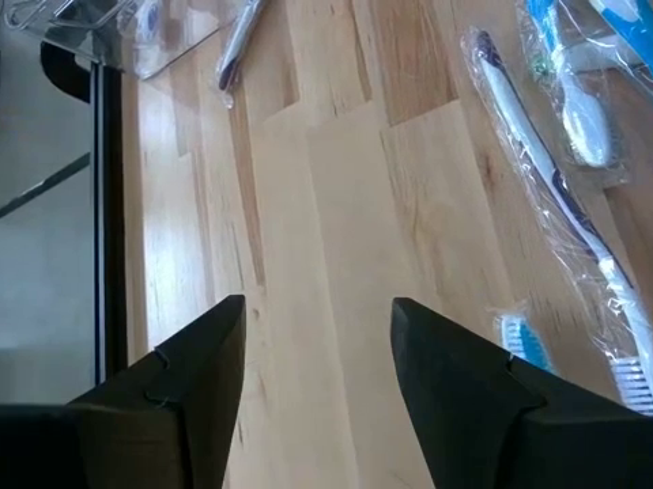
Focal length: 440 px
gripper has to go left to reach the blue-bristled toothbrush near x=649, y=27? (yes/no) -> no
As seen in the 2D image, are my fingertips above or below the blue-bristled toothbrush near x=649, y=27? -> below
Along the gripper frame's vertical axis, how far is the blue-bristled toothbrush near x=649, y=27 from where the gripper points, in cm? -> 7.8 up
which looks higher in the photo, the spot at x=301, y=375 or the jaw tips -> the jaw tips
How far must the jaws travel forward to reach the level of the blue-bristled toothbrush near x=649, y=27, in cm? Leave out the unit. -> 8.9
